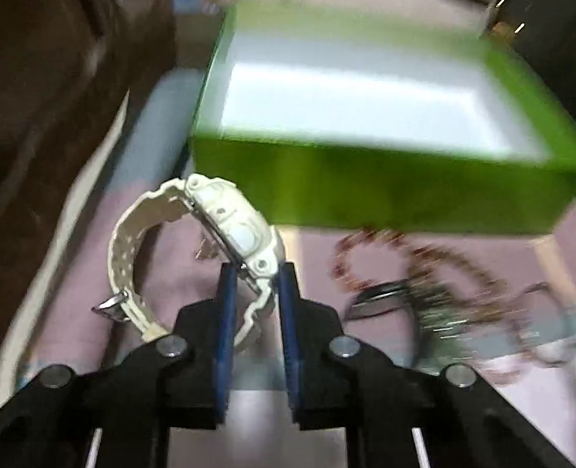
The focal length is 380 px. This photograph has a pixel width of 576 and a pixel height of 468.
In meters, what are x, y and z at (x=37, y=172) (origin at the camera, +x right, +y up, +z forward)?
(-0.097, 0.021, 0.123)

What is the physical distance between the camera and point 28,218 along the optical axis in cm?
11.9

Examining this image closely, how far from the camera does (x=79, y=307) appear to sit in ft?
0.471

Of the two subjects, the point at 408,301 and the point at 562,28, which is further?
the point at 562,28

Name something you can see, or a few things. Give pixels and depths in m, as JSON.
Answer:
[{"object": "white watch", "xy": [229, 227], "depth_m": 0.113}]

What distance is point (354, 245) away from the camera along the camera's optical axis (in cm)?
23.0

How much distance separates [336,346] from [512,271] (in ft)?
0.699

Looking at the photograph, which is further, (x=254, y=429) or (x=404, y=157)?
(x=404, y=157)

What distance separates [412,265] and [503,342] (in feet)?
0.257

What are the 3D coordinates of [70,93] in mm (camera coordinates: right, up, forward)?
(-98, 61, 142)

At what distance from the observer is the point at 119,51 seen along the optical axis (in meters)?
0.179

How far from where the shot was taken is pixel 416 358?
18.8 centimetres

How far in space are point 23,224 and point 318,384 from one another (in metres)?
0.116

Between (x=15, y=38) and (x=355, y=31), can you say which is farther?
(x=355, y=31)

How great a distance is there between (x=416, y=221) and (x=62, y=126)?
0.198 metres

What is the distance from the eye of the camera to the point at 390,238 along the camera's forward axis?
0.235 metres

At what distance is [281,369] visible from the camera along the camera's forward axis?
18.1 centimetres

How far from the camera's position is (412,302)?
7.97 inches
